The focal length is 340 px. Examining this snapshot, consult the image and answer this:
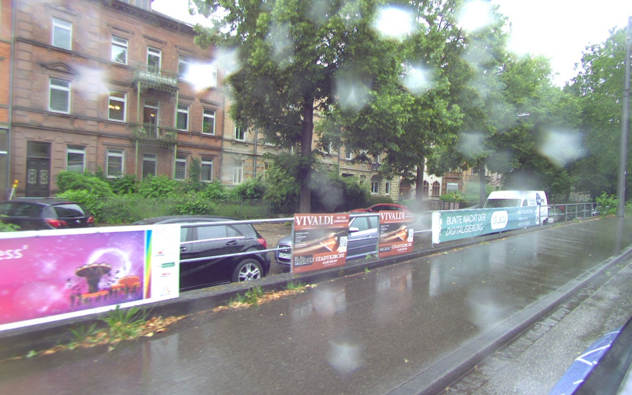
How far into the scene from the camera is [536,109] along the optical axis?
26.7 m

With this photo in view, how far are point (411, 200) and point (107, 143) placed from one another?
30.1 metres

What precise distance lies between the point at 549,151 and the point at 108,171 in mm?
34535

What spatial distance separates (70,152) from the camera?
20.7 meters

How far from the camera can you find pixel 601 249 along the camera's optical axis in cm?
862

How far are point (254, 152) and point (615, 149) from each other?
1200 inches

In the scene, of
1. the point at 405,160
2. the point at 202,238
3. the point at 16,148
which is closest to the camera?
the point at 202,238

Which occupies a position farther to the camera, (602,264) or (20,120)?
(20,120)

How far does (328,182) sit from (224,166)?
8.64 meters

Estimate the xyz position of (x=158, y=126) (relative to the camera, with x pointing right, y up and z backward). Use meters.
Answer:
(-10.41, 4.51, -22.34)

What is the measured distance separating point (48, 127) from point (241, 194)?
38.2 ft

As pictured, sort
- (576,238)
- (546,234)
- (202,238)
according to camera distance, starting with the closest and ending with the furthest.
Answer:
(202,238)
(576,238)
(546,234)

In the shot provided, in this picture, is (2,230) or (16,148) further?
(16,148)

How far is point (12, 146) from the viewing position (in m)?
18.6

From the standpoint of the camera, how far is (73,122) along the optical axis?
2041 cm

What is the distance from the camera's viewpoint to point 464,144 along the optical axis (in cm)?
2062

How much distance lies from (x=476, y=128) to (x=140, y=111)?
72.4 feet

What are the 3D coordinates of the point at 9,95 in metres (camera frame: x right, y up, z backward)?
(-16.84, 5.37, -18.47)

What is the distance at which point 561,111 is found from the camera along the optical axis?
98.8 feet

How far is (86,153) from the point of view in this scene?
2094 centimetres

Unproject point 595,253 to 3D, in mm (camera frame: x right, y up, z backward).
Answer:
(6623, -1278, -8051)

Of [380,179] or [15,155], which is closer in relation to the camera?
[15,155]

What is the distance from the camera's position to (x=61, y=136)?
65.5 feet
